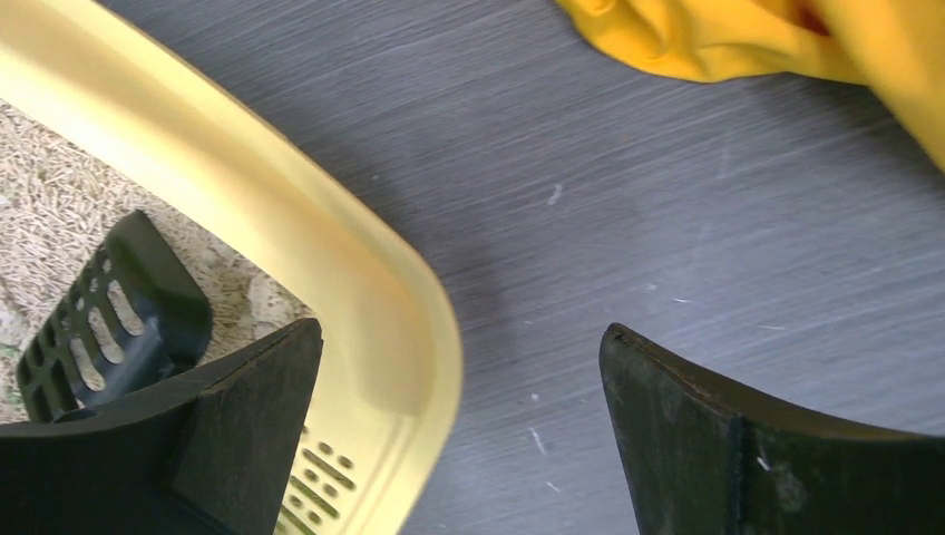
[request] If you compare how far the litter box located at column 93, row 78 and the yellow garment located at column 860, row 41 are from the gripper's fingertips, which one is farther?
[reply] the yellow garment
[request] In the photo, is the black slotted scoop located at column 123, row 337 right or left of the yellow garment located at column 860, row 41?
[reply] left
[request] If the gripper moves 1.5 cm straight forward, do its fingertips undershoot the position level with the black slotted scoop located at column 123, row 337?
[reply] yes
